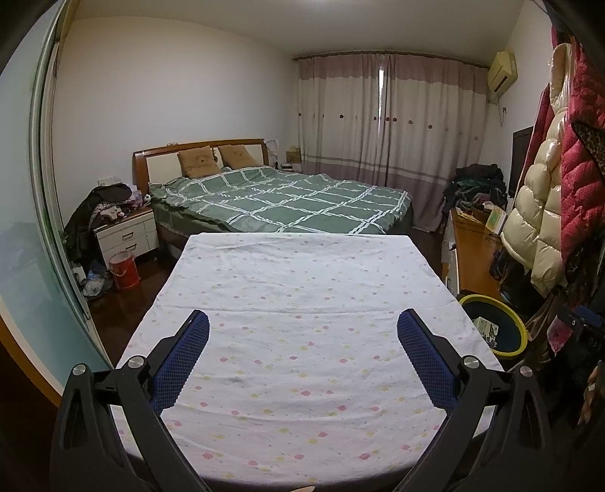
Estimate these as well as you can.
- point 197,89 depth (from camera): 2.00 metres
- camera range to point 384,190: 2.15 metres
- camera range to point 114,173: 1.60 metres
